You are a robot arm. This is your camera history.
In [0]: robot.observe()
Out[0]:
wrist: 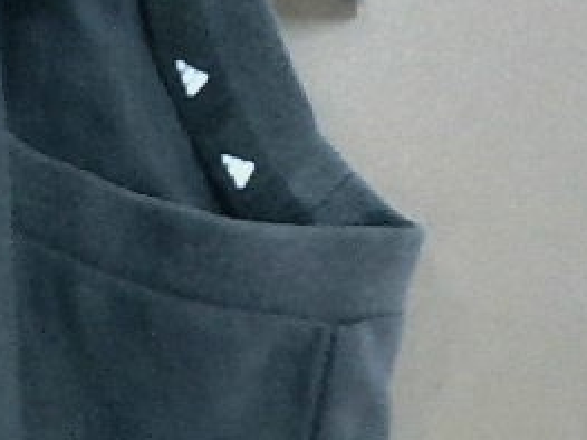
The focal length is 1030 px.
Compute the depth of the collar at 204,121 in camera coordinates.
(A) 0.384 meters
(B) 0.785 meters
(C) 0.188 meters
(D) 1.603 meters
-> (C) 0.188 meters
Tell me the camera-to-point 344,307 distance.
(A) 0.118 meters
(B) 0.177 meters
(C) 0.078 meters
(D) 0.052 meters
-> (B) 0.177 meters
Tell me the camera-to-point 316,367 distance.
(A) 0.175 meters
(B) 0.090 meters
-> (A) 0.175 meters
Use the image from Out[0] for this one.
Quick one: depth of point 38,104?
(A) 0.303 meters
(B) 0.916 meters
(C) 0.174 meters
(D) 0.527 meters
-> (C) 0.174 meters
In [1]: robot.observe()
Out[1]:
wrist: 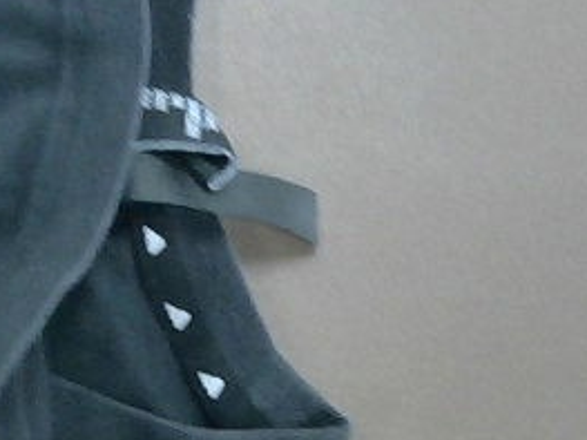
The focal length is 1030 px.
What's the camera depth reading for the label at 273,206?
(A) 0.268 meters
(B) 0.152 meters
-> (A) 0.268 meters
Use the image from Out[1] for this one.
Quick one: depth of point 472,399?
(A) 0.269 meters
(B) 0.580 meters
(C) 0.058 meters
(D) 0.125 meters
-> (A) 0.269 meters
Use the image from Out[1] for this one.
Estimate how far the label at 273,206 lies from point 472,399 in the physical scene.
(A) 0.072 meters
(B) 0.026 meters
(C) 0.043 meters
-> (A) 0.072 meters
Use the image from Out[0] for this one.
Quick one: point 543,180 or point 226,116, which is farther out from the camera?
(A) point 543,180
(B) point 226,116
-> (A) point 543,180
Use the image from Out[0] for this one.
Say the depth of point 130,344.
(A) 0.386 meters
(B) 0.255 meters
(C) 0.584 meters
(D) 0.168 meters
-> (D) 0.168 meters
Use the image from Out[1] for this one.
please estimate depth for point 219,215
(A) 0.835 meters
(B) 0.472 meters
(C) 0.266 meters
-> (C) 0.266 meters
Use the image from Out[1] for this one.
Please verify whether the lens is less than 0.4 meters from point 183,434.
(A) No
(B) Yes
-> (B) Yes
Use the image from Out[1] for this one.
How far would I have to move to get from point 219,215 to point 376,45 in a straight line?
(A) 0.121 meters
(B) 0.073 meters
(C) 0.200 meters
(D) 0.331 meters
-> (B) 0.073 meters
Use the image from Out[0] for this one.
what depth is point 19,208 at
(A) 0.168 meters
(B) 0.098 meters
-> (A) 0.168 meters
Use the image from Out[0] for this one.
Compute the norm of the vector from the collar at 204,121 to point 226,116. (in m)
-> 0.004 meters
